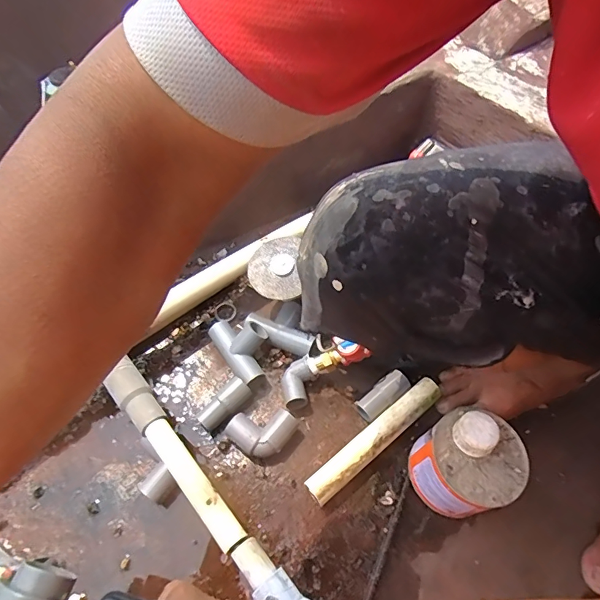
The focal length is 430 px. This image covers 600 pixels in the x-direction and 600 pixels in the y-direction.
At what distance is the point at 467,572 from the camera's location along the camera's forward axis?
47.6cm

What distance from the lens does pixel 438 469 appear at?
17.43 inches

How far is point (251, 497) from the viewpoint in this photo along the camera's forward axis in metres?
0.51

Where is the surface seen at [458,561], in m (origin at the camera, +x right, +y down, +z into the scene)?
(0.177, 0.292, 0.483)

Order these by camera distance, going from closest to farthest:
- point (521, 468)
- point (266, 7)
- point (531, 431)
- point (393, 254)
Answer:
point (266, 7) → point (393, 254) → point (521, 468) → point (531, 431)

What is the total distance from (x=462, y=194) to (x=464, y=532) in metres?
0.40

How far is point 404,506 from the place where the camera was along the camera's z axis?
1.645 ft

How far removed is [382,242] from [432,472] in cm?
29.9

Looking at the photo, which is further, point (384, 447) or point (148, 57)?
point (384, 447)

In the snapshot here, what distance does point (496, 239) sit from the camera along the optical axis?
0.957ft

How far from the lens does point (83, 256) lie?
173 millimetres

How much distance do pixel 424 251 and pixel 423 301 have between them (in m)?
0.04

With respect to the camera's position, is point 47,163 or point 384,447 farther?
point 384,447

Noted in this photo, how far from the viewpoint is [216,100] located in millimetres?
167

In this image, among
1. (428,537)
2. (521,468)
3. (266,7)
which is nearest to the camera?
(266,7)

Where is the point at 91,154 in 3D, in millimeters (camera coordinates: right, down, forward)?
(-82, -58, 171)

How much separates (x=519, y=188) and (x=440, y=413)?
0.34 meters

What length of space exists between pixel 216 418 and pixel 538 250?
411mm

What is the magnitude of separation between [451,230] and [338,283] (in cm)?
8.3

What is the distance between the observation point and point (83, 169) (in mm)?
170

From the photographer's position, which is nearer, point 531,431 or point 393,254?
point 393,254

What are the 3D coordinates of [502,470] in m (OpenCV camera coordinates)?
(0.210, 0.176, 0.448)

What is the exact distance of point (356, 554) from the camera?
0.48m
